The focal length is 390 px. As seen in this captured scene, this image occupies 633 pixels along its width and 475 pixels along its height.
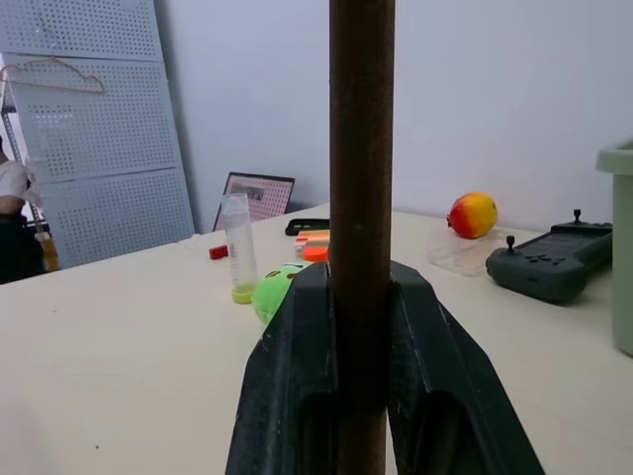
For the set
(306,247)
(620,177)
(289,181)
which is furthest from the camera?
(289,181)

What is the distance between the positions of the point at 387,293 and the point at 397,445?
0.090ft

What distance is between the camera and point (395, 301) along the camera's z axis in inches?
2.96

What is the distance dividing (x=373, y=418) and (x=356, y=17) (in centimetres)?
7.7

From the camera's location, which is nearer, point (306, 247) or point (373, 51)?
point (373, 51)

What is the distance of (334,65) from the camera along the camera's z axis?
0.071m

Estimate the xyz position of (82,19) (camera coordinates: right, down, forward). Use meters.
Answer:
(-0.787, -0.746, 1.301)

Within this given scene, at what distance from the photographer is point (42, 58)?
1267 mm

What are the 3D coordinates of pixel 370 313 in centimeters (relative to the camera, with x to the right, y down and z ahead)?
(1.1, 1.5, 7.7)

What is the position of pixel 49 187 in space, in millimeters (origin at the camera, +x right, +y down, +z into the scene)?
(-931, -178, 1353)

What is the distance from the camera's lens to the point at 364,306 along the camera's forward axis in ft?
0.250

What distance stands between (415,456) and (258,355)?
0.101ft

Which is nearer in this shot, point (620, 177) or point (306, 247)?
point (620, 177)

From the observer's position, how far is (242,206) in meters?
0.458

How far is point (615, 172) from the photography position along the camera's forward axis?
0.893 feet

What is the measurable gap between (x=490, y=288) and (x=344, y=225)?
43.0cm

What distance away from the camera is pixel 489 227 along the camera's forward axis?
0.587 m

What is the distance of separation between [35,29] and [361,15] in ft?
5.297

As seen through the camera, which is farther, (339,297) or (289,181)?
(289,181)

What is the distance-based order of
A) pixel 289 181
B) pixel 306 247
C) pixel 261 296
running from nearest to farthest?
1. pixel 261 296
2. pixel 306 247
3. pixel 289 181

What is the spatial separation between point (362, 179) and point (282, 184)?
976 millimetres

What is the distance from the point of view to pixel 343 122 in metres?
0.071

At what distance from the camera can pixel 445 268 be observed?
1.683ft
